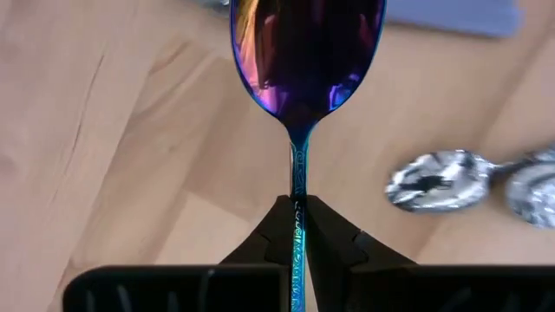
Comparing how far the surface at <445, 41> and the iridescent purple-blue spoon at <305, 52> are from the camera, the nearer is the iridescent purple-blue spoon at <305, 52>.
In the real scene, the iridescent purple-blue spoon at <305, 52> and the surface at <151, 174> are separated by 12.6 cm, point to point.
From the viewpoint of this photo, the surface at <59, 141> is 17.3 cm away.
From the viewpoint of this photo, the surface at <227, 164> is 16.4 cm away.
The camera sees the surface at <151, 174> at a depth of 16.9 cm.
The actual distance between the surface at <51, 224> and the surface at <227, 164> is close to 12.4 cm.
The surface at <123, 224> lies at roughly 17.4 cm from the camera.
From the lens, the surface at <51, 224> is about 17.9 cm away.
